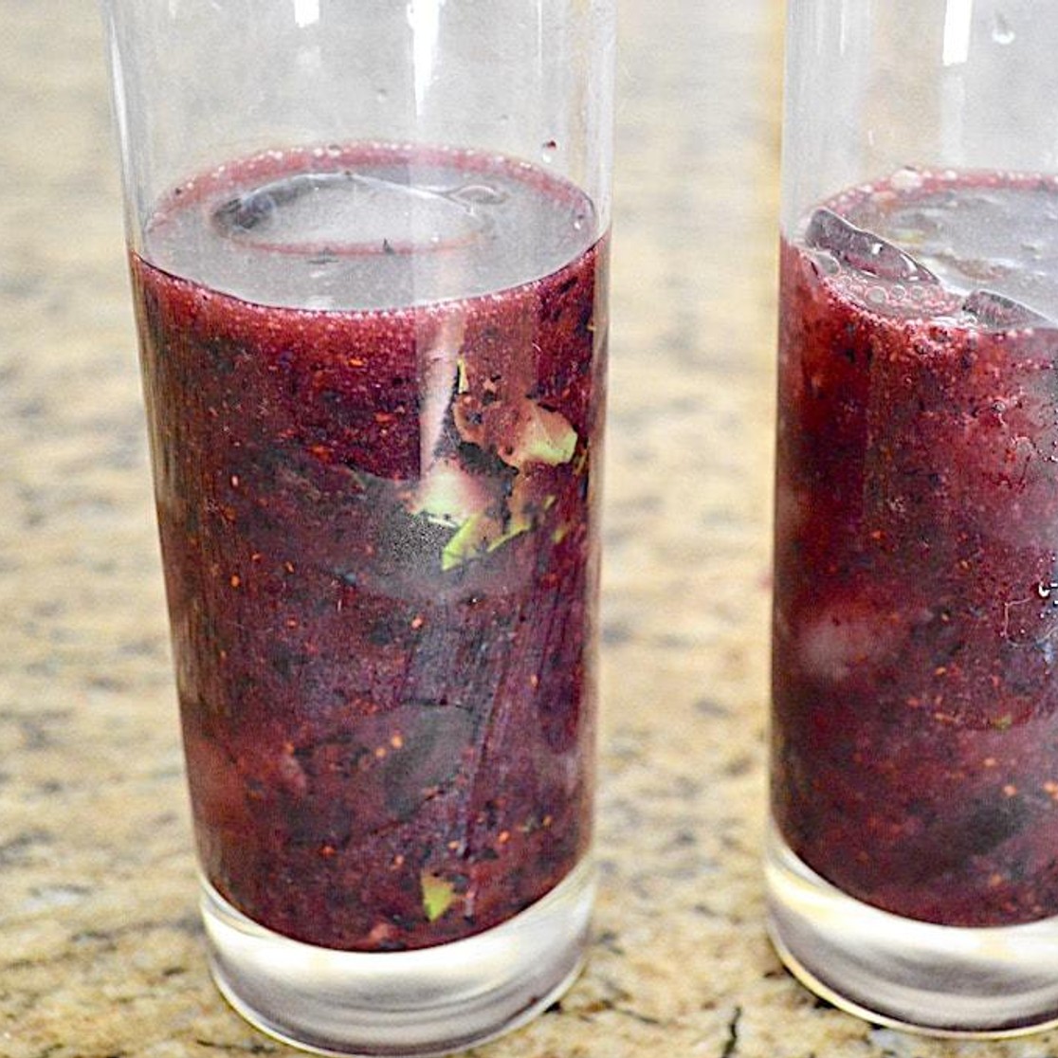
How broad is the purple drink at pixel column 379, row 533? Approx. 56 millimeters
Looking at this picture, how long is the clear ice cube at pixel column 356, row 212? Approx. 37 millimeters
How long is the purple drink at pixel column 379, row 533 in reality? Approx. 105 millimeters
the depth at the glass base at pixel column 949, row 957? Approx. 476 millimeters
